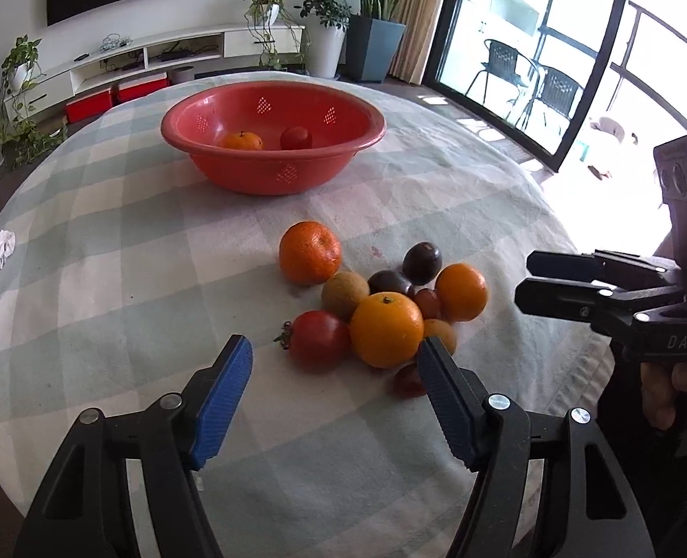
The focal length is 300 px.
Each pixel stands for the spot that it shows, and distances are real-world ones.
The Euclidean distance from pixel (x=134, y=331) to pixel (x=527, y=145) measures 2.601 m.
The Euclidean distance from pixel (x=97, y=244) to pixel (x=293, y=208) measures 0.164 m.
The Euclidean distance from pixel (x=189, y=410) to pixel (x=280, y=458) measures 0.078 m.
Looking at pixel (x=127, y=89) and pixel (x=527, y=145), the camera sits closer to pixel (x=127, y=89).
